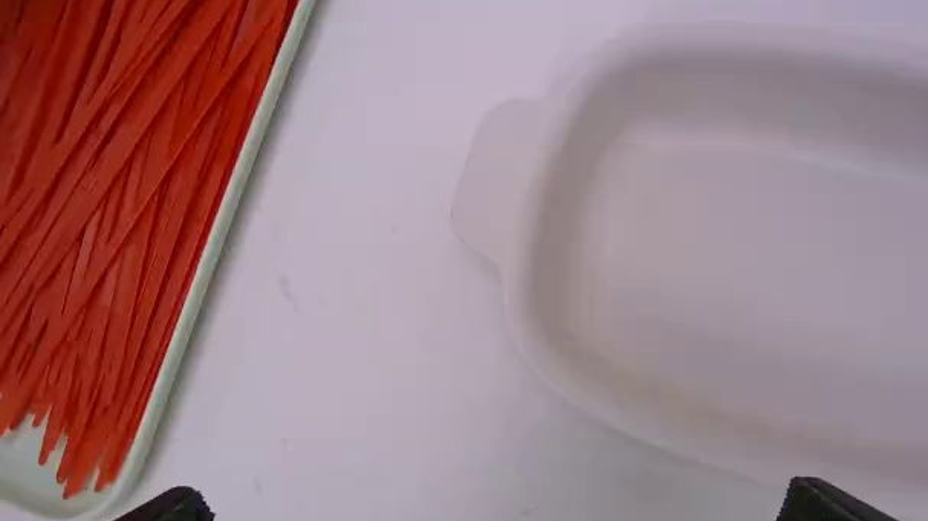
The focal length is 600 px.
Tell me the along-axis distance from the gripper's tips to the white shallow dish at (749, 263). Answer in centimetres. Round it.
Answer: ~14 cm
Need the left-right offset of the white shallow dish at (749, 263) wrt the fingertips. Answer in centimetres. Round it.
Answer: right: 10 cm
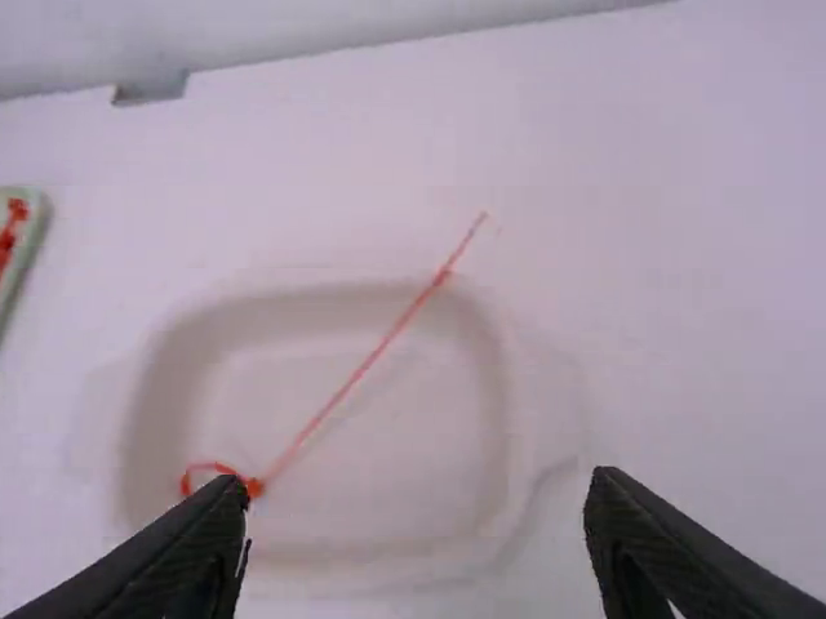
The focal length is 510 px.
Tell me the along-axis distance from the gripper's tips to the white dish at (518, 386). Answer in centimetres. Round it.
Answer: ~12 cm
Need the left-right offset of the white dish at (518, 386) wrt the fingertips. Answer in centimetres. Round it.
Answer: right: 5 cm
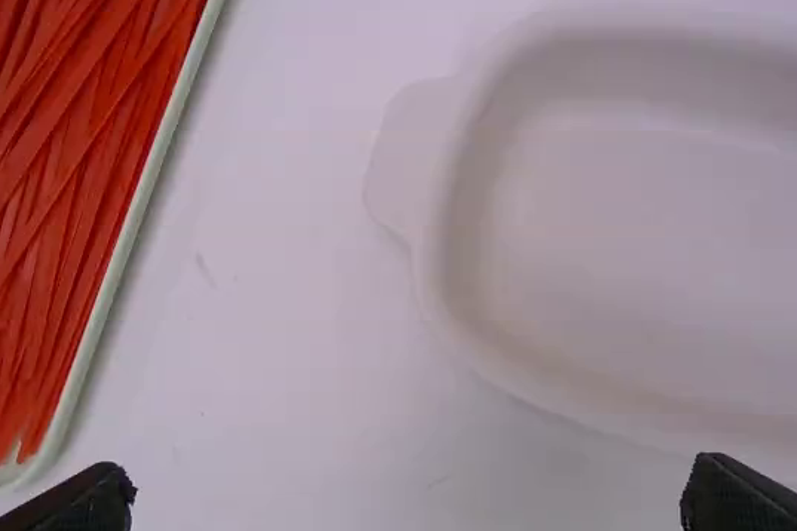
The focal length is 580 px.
Tell me the along-axis distance from the gripper's tips to the white plastic dish at (641, 245). Answer in centimetres. Round it.
Answer: ~14 cm
Need the left-right offset of the white plastic dish at (641, 245) wrt the fingertips. Answer in centimetres. Round it.
Answer: right: 9 cm
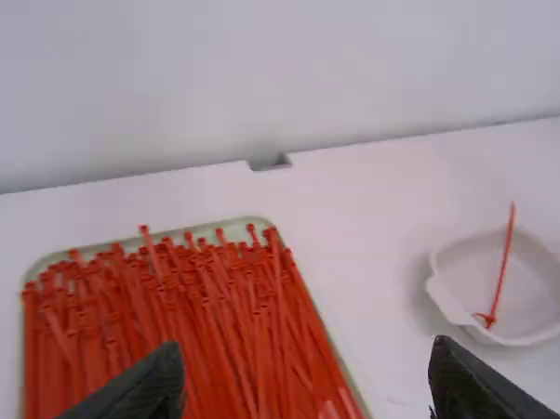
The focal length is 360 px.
Tell me the along-axis distance from the gripper's tips to the pale tray at (244, 225). Answer in centimetres. Round it.
Answer: ~34 cm
Need the left-right offset of the pale tray at (244, 225) wrt the fingertips. Answer in centimetres. Round it.
Answer: left: 8 cm
